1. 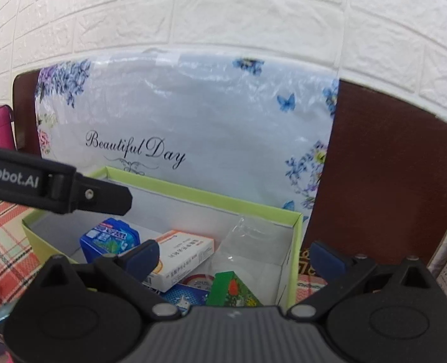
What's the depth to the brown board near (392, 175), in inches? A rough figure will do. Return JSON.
{"value_in": 8}

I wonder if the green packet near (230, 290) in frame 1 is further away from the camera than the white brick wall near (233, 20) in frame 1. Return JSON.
{"value": false}

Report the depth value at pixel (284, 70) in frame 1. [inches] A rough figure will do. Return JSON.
{"value_in": 8}

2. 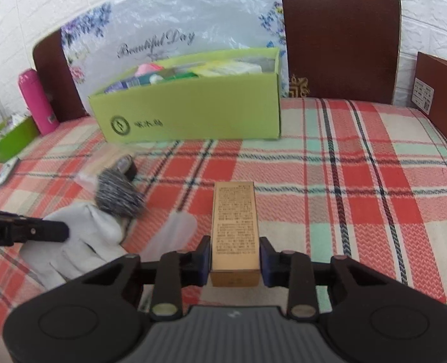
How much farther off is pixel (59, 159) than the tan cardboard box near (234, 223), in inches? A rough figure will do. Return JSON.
{"value_in": 9}

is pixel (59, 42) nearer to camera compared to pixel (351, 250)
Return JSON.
{"value": false}

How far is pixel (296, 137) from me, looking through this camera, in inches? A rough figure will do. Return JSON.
{"value_in": 12}

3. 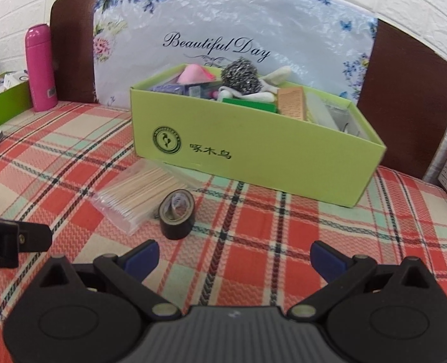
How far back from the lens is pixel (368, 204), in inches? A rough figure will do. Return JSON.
{"value_in": 10}

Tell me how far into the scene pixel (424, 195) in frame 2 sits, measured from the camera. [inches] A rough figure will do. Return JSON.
{"value_in": 7}

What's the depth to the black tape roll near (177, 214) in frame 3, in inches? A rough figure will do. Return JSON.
{"value_in": 8}

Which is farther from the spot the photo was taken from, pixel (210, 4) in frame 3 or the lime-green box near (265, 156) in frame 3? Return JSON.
{"value": "pixel (210, 4) in frame 3"}

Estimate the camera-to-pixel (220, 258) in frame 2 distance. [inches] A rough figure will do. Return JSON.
{"value_in": 5}

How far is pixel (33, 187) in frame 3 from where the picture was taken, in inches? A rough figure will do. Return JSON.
{"value_in": 8}

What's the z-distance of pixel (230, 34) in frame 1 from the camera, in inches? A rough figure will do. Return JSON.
{"value_in": 9}

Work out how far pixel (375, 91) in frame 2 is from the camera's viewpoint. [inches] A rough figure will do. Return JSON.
{"value_in": 14}

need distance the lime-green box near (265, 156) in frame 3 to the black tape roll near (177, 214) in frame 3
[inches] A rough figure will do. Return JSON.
{"value_in": 4}

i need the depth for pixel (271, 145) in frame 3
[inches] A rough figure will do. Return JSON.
{"value_in": 9}

